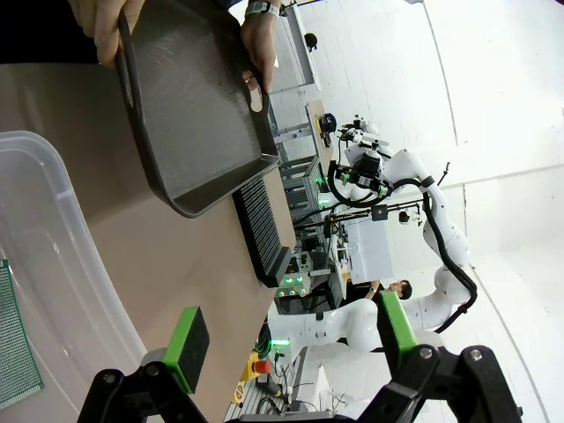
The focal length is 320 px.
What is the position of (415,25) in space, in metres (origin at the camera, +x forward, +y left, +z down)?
(3.394, -1.738, -2.490)

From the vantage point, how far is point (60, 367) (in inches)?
9.01

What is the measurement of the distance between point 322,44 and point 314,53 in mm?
169

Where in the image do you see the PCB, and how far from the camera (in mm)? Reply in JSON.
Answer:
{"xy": [18, 339], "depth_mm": 192}

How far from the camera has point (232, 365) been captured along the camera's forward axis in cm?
56.4

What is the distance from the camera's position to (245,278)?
696mm

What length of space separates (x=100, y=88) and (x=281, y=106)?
3.703 metres

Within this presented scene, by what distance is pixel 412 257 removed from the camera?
4490 millimetres

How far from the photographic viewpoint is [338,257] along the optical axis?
108.27 inches

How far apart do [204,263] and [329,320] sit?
62.0 cm

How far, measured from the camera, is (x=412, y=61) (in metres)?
3.583

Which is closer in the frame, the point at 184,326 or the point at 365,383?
the point at 184,326

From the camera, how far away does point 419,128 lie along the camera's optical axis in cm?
388.2

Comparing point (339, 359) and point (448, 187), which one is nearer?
point (339, 359)

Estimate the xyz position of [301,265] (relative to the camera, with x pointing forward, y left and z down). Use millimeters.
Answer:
(2948, -184, 459)

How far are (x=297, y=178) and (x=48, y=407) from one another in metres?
2.533

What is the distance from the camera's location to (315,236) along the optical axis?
2.694 m

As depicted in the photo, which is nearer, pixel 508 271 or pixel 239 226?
pixel 239 226

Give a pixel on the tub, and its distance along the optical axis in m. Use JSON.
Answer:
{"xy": [63, 220], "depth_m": 0.194}
